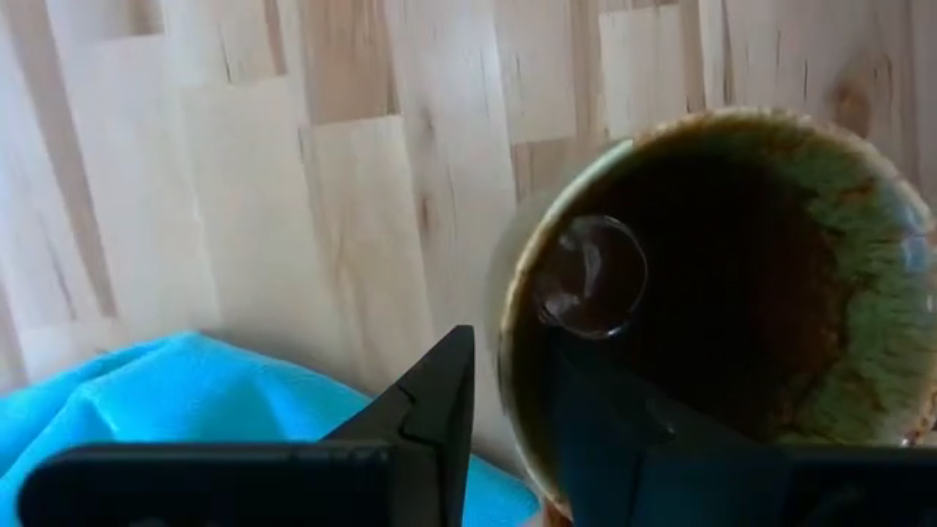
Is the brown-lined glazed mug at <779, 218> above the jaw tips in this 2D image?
Yes.
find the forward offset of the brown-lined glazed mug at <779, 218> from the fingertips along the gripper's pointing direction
Around 3.0 cm to go.
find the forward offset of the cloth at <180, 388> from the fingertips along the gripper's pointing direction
Around 5.3 cm to go.
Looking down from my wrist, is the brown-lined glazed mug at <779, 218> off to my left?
no
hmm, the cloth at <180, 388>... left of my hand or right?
Hmm, left.
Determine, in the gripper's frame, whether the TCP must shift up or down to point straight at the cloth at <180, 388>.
It's down in the gripper's frame.
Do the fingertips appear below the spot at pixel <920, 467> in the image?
No.
